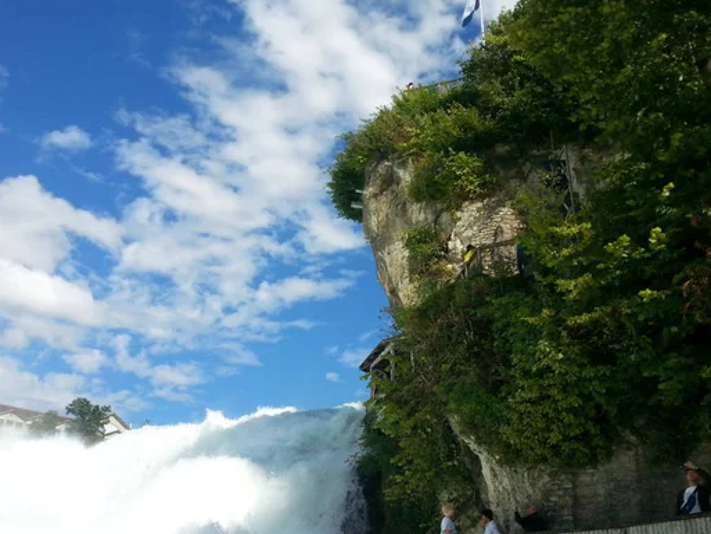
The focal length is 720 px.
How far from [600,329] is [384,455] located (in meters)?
11.4

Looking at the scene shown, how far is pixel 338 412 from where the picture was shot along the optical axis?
32472 mm

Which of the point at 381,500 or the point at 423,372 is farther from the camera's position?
the point at 381,500

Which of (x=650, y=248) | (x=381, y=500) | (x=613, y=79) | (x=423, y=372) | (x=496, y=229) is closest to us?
(x=650, y=248)

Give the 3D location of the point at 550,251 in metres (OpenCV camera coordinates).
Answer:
(3.16, -0.24, 11.60)

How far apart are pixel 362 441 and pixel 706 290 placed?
1634 cm

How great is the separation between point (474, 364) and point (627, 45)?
6.03 m

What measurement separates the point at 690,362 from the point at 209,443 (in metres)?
25.0

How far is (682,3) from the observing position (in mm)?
12054

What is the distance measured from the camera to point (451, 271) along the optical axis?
18.1 meters

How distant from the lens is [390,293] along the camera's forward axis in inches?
928

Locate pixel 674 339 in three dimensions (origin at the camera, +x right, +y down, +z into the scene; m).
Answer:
(4.61, 1.04, 10.37)

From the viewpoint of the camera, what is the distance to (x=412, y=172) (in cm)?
2112

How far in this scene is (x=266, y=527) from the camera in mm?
22363

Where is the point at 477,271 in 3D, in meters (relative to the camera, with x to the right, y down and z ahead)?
(2.56, 0.09, 15.06)

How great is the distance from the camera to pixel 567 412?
37.3ft

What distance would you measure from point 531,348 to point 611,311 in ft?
4.99

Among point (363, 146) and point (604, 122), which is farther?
point (363, 146)

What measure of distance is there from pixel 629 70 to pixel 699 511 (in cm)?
681

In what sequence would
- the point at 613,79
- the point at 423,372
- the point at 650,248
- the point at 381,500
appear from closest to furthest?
the point at 650,248 → the point at 613,79 → the point at 423,372 → the point at 381,500

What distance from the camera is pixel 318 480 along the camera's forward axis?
24699 millimetres

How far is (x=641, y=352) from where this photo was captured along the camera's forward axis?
10484 mm

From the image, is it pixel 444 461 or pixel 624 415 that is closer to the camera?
pixel 624 415
